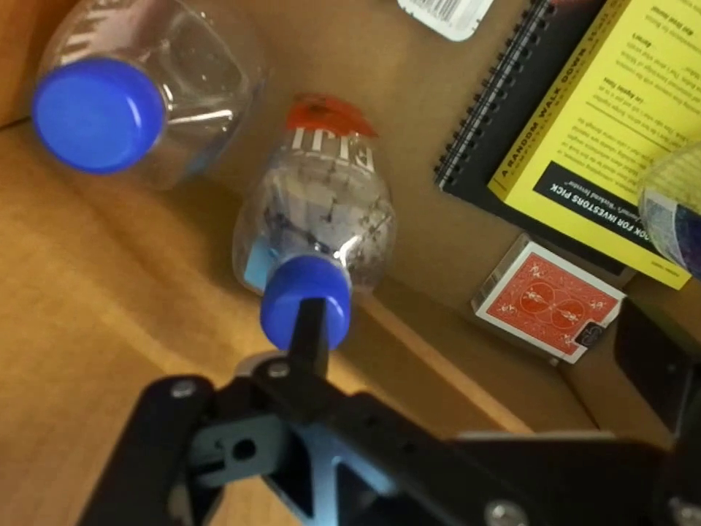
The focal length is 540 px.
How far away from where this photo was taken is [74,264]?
20.9 cm

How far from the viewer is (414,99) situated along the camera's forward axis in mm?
321

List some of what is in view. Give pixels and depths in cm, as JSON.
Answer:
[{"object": "black spiral notebook", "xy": [489, 139], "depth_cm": 32.5}, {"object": "yellow book", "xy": [635, 124], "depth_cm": 29.1}, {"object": "red card deck", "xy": [548, 300], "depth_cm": 36.7}]

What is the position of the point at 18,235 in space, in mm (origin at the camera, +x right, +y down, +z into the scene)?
(-123, -10, 205)

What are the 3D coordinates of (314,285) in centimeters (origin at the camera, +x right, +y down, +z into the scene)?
(-1.2, 0.7, 18.0)

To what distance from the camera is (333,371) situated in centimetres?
24.6

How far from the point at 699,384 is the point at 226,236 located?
23.2 cm

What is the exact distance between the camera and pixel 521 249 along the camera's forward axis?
35.3 centimetres

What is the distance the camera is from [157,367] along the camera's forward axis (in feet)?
0.613

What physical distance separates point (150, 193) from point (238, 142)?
0.222 feet

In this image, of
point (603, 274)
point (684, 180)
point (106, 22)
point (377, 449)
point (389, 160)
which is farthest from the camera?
point (603, 274)

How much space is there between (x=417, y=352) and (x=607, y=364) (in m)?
0.152

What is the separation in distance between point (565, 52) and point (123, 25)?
23.8cm

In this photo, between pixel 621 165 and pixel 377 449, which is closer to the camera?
pixel 377 449

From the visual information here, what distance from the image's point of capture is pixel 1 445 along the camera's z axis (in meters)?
0.136

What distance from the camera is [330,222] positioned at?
217 millimetres

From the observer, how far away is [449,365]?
31.4 cm

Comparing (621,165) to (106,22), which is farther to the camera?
(621,165)
